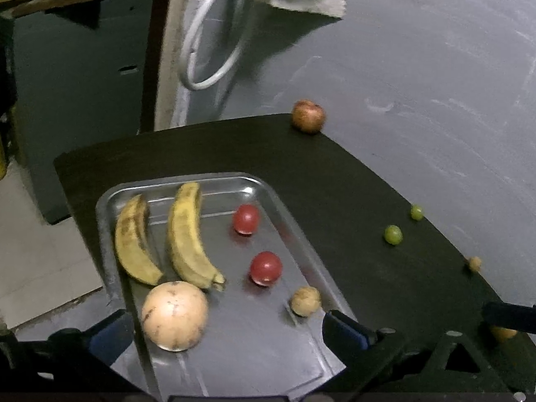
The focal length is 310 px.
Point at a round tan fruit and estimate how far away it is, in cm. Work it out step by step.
Position in the image: (175, 316)
Edge pixels: (143, 303), (204, 327)
Apparent size = sqrt((204 - 143)^2 + (327 - 303)^2) = 66 px
Real size: about 4.7 cm
Distance = focal length * real size / apparent size = 310 * 4.7 / 66 = 22.1 cm
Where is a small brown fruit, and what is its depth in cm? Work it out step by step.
Position in the image: (305, 300)
Edge pixels: (292, 312), (318, 291)
Apparent size = sqrt((318 - 292)^2 + (312 - 291)^2) = 33 px
Real size: about 3.0 cm
Distance = focal length * real size / apparent size = 310 * 3.0 / 33 = 28.2 cm
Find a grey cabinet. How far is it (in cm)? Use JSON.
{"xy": [80, 109], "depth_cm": 91.2}
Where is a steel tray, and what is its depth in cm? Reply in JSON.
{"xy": [289, 247], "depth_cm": 32.8}
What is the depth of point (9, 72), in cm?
70.7
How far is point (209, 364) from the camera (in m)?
0.230
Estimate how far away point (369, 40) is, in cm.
41.0
